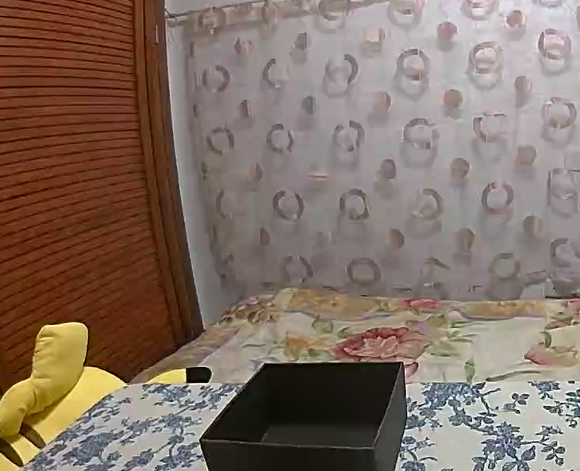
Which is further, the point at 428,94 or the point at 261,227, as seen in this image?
the point at 261,227

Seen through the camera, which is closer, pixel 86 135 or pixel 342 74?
pixel 86 135

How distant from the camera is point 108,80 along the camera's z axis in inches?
50.96

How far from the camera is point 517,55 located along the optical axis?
1.897 m

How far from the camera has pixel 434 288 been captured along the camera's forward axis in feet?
7.212

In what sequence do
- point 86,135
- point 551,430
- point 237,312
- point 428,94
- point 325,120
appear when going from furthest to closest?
point 325,120 > point 428,94 > point 237,312 > point 86,135 > point 551,430

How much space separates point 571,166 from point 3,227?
207.1 centimetres

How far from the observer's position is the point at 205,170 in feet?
8.163

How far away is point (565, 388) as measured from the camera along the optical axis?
0.385 meters

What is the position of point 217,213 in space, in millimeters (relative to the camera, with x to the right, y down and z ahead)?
(-376, -121, 2514)

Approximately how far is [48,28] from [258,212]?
151.7 cm

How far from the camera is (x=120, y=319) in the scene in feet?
4.234

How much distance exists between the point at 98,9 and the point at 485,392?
4.509 feet

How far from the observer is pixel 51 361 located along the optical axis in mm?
720

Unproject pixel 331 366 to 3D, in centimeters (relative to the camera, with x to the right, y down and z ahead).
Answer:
(3.4, 11.2, 40.6)

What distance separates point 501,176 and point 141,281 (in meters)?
1.535

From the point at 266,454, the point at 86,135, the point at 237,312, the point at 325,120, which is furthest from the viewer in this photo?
the point at 325,120

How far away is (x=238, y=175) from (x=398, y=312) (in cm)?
125.8

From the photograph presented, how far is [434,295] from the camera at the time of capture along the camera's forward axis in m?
2.202

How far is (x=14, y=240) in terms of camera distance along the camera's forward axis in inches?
38.25

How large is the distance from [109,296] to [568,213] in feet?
6.042

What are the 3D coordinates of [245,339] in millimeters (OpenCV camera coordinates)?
(-128, 288, 1359)

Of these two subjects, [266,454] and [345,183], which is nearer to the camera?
[266,454]
